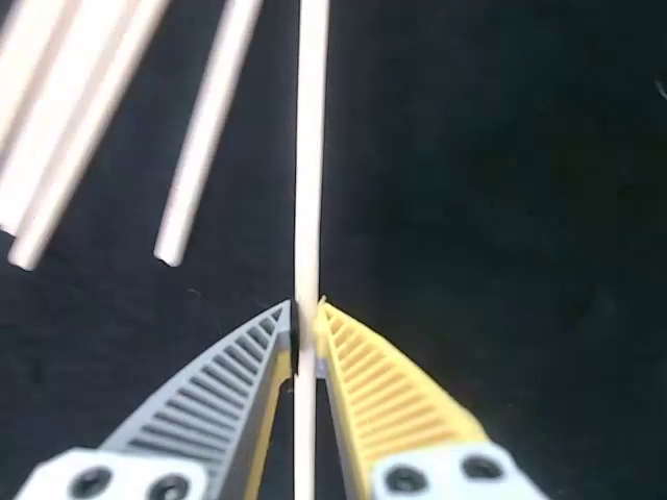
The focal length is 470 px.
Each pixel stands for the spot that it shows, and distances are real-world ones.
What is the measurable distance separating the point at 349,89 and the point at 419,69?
0.022 meters

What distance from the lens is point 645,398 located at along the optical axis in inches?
7.59

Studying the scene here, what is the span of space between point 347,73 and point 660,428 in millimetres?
194

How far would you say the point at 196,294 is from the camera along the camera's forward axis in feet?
0.593

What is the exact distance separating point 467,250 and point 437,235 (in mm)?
13

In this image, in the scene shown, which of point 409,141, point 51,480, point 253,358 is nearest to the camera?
point 51,480

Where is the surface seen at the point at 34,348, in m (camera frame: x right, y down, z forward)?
(-0.115, 0.041, 0.190)

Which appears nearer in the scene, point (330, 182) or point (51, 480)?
point (51, 480)

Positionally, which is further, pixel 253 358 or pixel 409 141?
pixel 409 141

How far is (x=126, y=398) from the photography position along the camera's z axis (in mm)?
199

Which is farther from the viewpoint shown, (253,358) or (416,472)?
(253,358)

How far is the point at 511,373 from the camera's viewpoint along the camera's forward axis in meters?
0.190

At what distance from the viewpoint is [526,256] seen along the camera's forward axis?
17.1cm

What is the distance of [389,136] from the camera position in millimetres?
157

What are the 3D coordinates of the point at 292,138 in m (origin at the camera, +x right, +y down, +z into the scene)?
(-0.010, -0.036, 0.158)

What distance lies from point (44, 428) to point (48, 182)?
11.2 cm

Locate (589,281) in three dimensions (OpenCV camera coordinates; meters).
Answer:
(0.097, 0.013, 0.174)

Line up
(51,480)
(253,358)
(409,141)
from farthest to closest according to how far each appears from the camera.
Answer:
1. (409,141)
2. (253,358)
3. (51,480)

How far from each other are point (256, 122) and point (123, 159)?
48 millimetres

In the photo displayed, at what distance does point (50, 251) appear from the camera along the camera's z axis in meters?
0.174

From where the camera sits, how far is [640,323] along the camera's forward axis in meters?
0.180

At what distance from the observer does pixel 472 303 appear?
0.585ft

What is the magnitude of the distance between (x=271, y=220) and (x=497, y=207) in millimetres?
79
